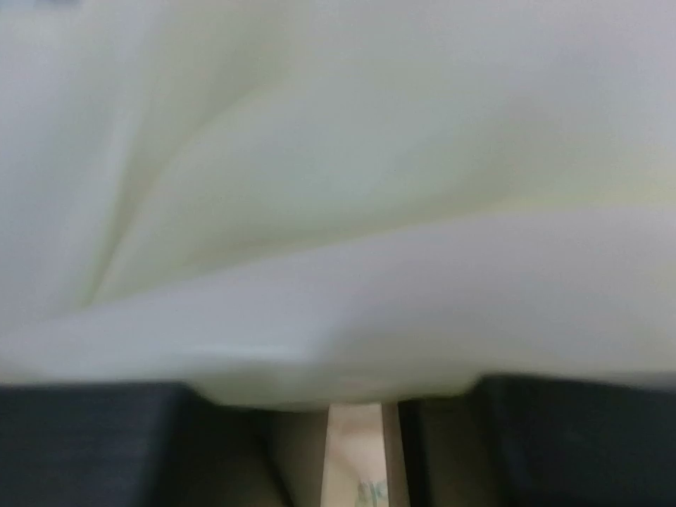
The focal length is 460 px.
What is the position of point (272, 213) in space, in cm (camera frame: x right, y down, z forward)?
(-2.4, -1.5, 17.0)

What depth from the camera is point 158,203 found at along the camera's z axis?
17.3cm

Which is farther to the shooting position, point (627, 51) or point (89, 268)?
point (89, 268)

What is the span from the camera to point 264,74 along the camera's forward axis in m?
0.16

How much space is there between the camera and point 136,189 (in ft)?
0.57

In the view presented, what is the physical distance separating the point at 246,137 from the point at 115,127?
0.05 m

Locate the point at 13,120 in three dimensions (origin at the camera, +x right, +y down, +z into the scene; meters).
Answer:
(-0.118, -0.049, 0.169)

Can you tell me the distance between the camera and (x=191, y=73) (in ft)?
0.53

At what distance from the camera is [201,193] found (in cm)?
17.0

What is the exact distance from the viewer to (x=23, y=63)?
16.5cm

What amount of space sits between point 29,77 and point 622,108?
20.8 centimetres

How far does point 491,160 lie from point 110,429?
0.15 m

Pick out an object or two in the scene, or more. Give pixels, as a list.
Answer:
- bag film [388, 212]

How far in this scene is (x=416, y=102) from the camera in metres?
0.15

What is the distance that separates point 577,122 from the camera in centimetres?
15.0

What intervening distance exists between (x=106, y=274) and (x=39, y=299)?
0.082ft
